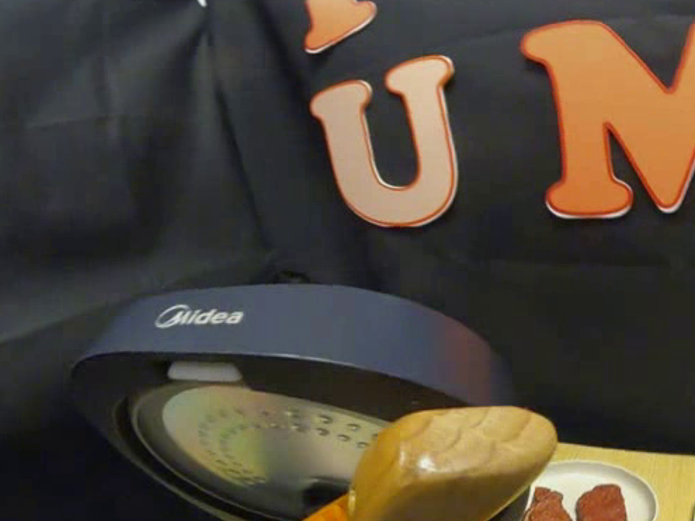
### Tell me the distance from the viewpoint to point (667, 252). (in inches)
18.7 inches

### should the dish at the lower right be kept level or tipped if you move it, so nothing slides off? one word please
level

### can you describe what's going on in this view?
a dark blue appliance with its lid open sits in front of a black cloth backdrop with big orange letters on it. a shiny tan, wood-like object sticks up in the foreground. off to the lower right there's a pale dish with some reddish-brown pieces on a light tabletop.

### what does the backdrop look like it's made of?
it looks like dark fabric.

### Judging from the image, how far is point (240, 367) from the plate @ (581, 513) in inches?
20.1 inches

